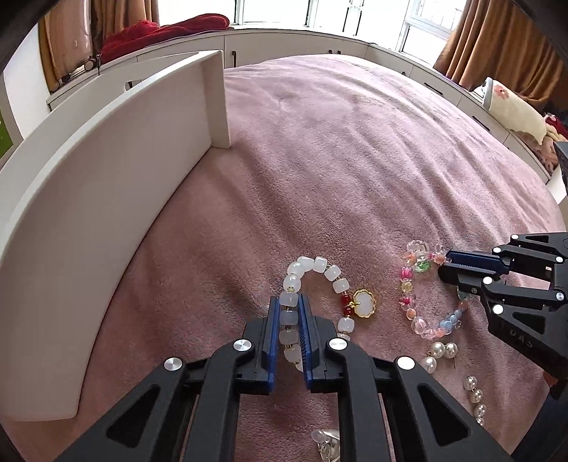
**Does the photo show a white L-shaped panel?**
Yes

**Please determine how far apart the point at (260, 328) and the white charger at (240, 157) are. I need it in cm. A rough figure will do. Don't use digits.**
Not in the image

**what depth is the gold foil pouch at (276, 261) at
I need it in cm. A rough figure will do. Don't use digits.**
Gold foil pouch not visible

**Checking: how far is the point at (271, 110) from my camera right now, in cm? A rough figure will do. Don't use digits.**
Twenty-four centimetres

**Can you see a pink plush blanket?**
Yes

